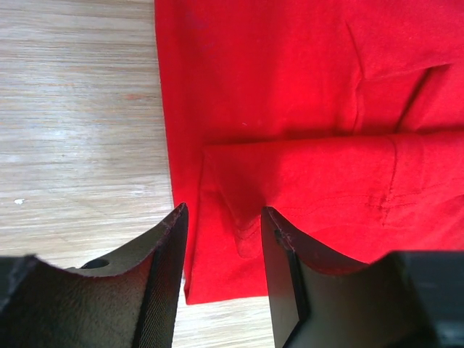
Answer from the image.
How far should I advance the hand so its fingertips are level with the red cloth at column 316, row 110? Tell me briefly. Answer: About 4.3 centimetres along the axis.
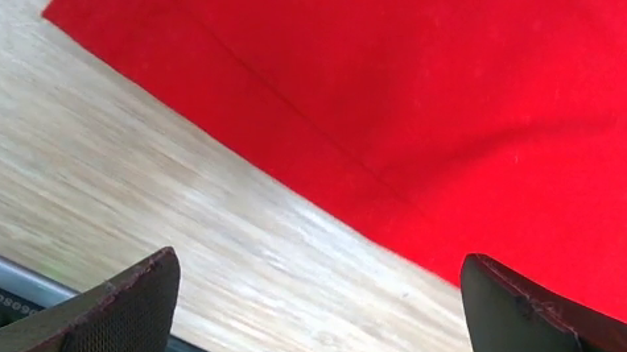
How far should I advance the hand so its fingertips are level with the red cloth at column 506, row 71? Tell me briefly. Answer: About 7.2 centimetres along the axis.
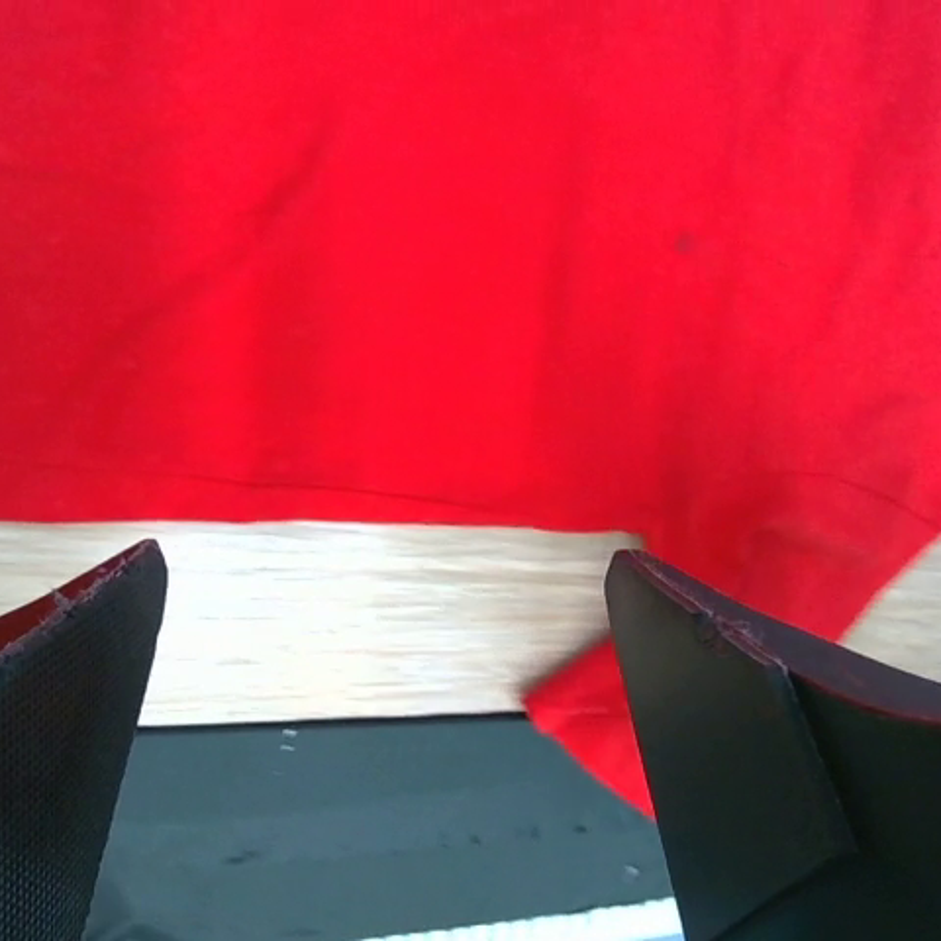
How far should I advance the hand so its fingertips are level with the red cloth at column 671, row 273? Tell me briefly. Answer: About 20.1 centimetres along the axis.
